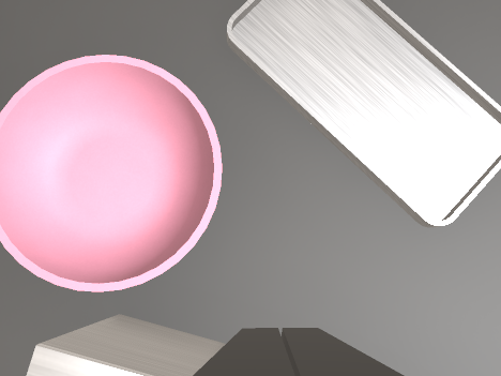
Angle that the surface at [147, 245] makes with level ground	46°
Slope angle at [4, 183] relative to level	63°
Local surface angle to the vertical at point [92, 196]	90°
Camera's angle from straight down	8°
